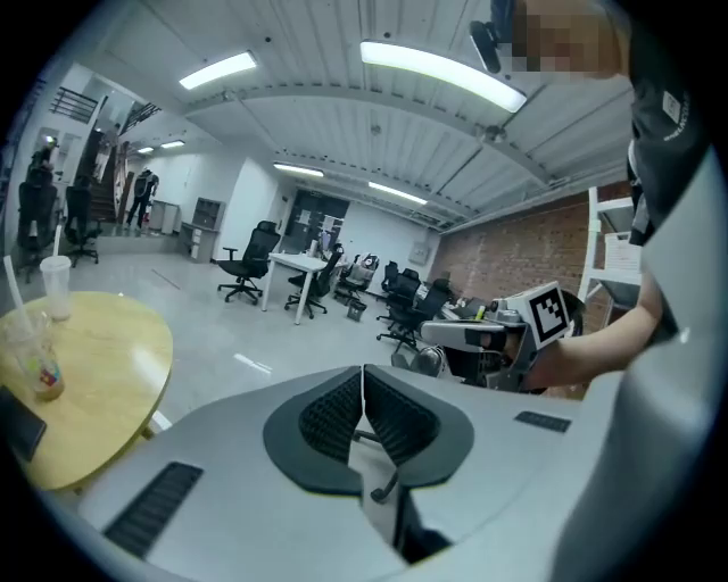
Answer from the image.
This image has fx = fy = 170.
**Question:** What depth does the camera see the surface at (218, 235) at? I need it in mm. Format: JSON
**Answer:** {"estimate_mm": 2790}

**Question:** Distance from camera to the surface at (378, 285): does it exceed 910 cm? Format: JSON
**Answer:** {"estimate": false}

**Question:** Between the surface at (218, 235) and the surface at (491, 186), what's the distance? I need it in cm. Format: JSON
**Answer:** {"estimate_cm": 502.9}

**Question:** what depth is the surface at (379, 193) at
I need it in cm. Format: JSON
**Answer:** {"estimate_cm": 398.7}

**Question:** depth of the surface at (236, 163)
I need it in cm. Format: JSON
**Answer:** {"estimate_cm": 255.1}

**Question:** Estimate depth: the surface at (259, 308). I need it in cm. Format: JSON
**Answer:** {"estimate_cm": 199.0}

